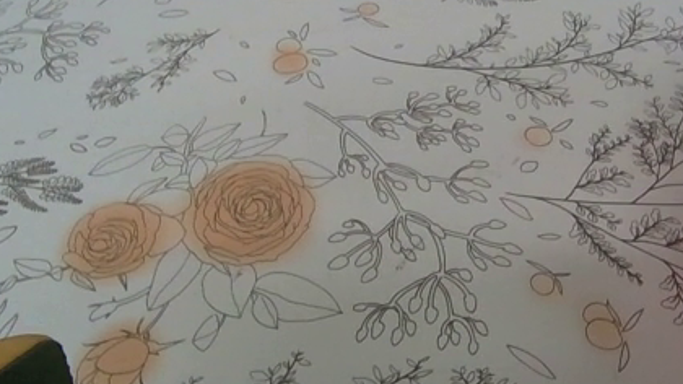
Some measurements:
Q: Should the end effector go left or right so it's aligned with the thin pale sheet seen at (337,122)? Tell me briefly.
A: In this image, the thin pale sheet seen at (337,122) sits on the gripper's left.
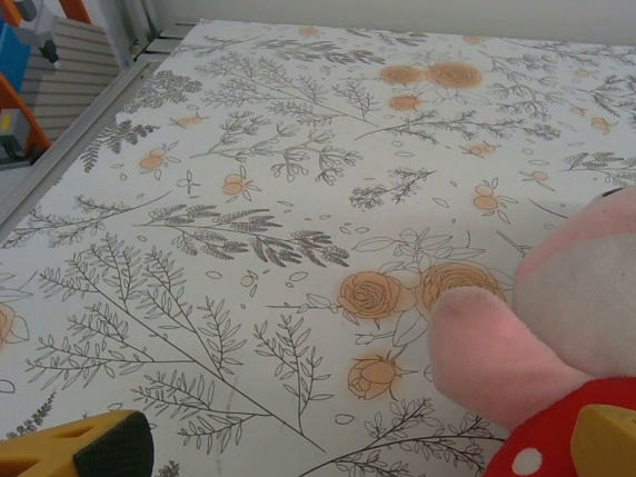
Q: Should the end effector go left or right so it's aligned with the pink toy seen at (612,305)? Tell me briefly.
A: In this image, the pink toy seen at (612,305) sits on the gripper's right.
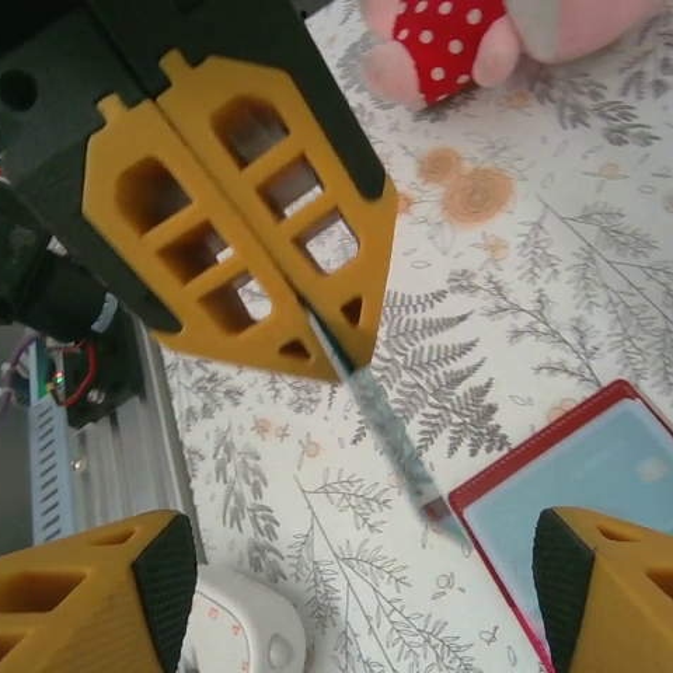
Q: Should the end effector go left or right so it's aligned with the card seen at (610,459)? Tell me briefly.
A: In this image, the card seen at (610,459) sits on the gripper's right.
